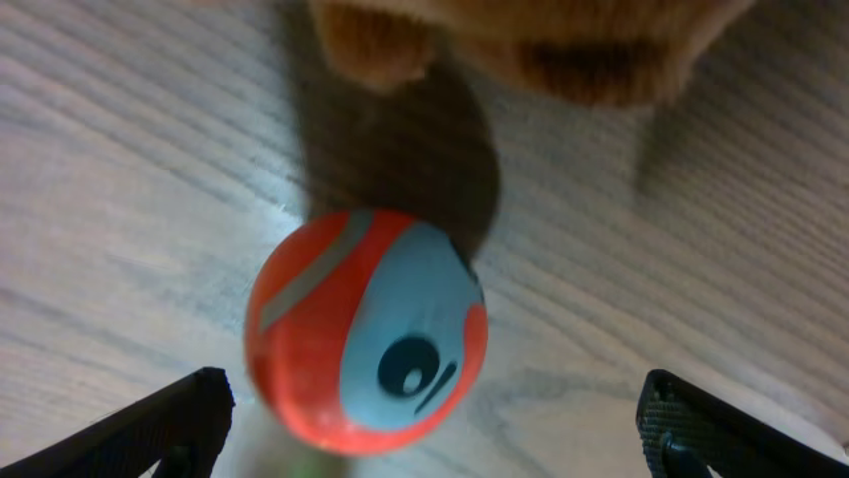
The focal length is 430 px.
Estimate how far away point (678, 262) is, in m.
0.132
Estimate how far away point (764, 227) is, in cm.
12.6
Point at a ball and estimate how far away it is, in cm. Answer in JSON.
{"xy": [366, 320], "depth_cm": 8.0}
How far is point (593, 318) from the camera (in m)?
0.143
